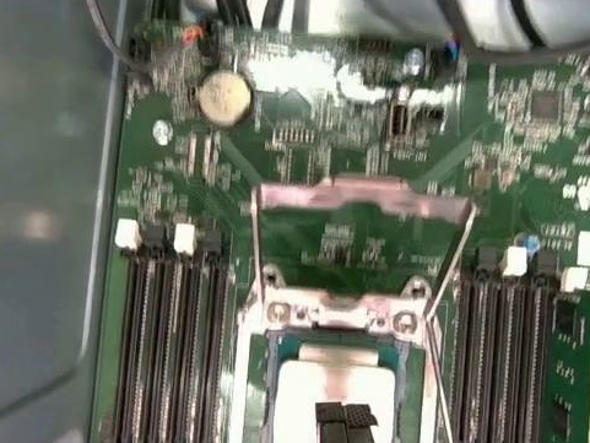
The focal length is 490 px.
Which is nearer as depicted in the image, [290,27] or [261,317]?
[261,317]

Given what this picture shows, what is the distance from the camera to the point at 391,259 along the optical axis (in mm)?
183

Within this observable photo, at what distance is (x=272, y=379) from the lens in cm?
18.0

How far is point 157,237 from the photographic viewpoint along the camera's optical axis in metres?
0.17

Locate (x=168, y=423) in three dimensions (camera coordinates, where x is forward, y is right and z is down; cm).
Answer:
(18.1, -4.7, 7.5)

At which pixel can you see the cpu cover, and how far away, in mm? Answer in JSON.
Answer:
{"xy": [363, 199], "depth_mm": 182}

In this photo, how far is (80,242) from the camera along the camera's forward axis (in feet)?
0.56

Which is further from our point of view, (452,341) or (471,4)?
(471,4)

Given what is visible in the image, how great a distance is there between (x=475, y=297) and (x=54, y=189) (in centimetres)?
14.8

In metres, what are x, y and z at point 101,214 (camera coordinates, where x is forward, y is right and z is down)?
(0.182, -0.072, -0.003)

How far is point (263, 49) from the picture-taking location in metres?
0.19

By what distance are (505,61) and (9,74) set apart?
0.16 metres

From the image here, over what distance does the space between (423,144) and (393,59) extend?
0.04m

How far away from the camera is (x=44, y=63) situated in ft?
0.46

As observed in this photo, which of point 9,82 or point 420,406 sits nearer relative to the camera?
point 9,82

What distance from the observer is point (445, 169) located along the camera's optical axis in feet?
0.60

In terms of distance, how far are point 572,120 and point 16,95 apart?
18.8 centimetres

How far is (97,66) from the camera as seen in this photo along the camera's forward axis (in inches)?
6.72
